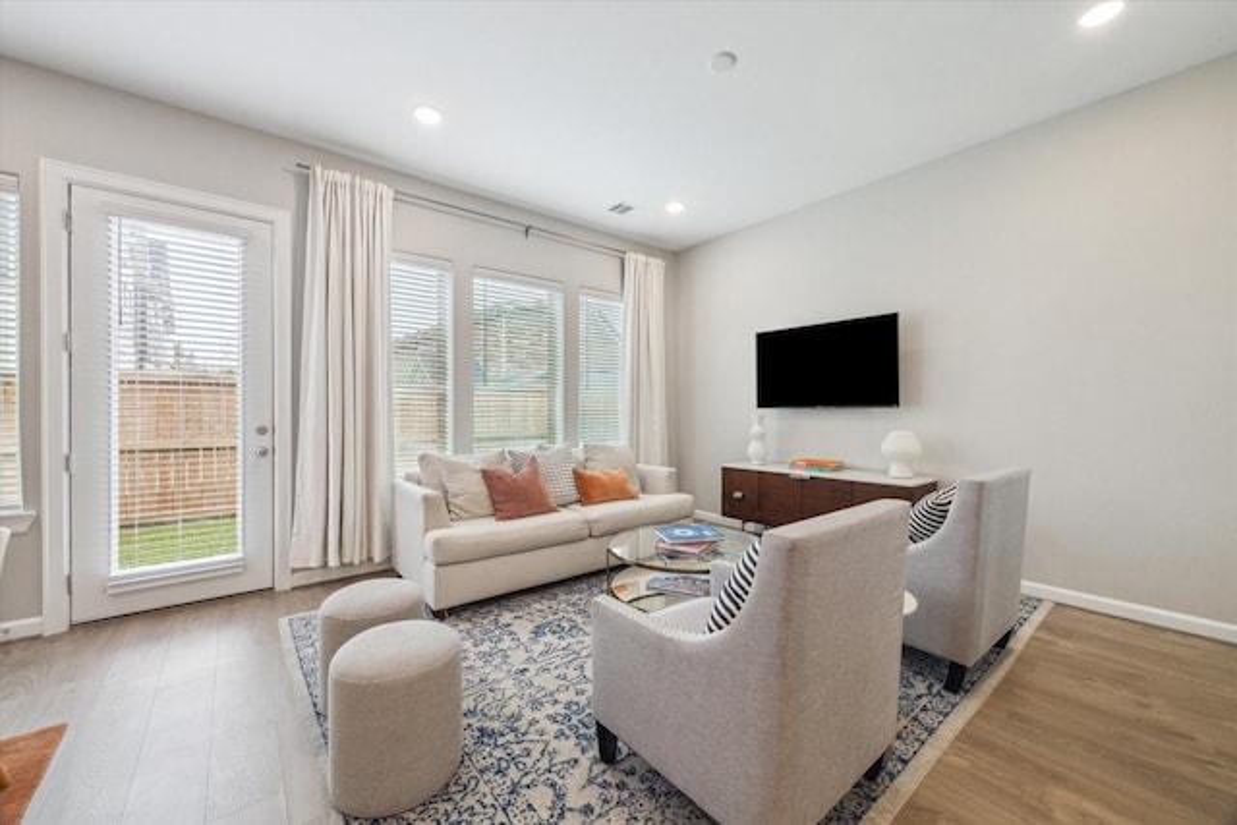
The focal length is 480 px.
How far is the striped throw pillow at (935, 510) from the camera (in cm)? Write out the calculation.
Edge pixels: (943, 487), (915, 544)
Physical span: about 27.3 cm
Apparent span = sqrt((943 - 915)^2 + (544 - 487)^2) = 64 px
Depth = focal length * physical span / apparent span = 480 * 27.3 / 64 = 204.8 cm
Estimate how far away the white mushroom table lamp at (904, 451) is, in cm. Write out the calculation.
Edge pixels: (901, 430), (901, 478)
Physical span: about 33.6 cm
Apparent span = 478 - 430 = 48 px
Depth = focal length * physical span / apparent span = 480 * 33.6 / 48 = 336.0 cm
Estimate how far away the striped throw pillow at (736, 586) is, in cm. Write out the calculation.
Edge pixels: (760, 537), (710, 633)
Physical span: about 26.3 cm
Apparent span = sqrt((760 - 710)^2 + (633 - 537)^2) = 108 px
Depth = focal length * physical span / apparent span = 480 * 26.3 / 108 = 116.9 cm
